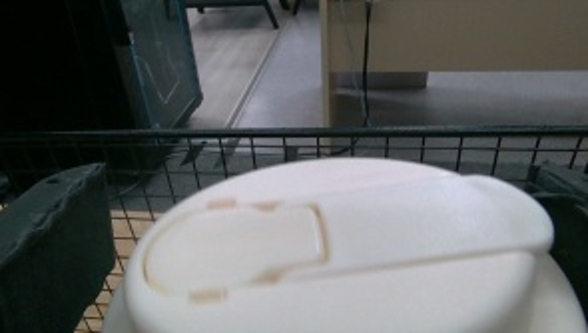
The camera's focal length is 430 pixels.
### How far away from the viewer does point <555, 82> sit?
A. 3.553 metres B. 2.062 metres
B.

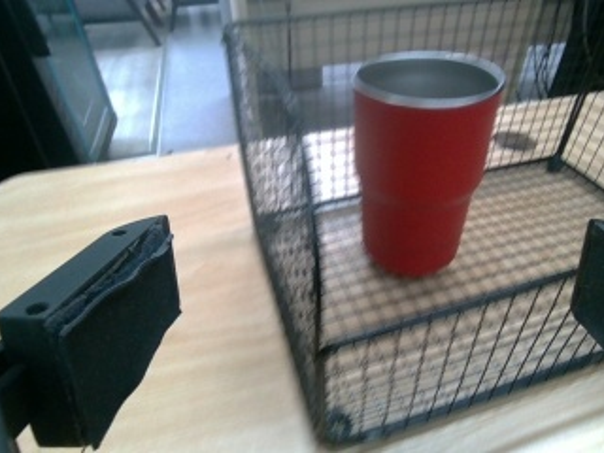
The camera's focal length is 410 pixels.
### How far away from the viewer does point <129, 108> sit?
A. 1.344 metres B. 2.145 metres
B.

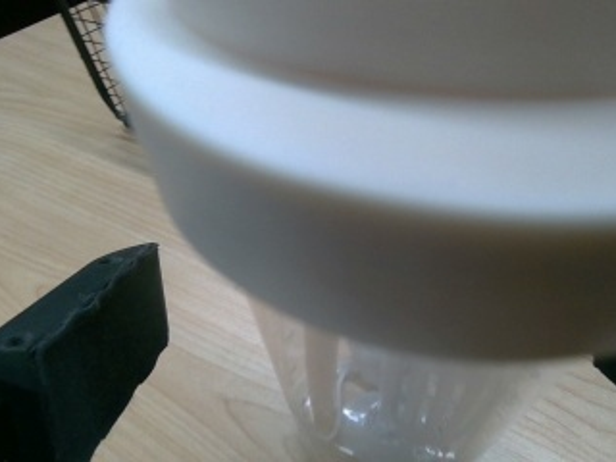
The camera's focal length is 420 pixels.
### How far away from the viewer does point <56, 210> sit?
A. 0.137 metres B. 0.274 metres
B.

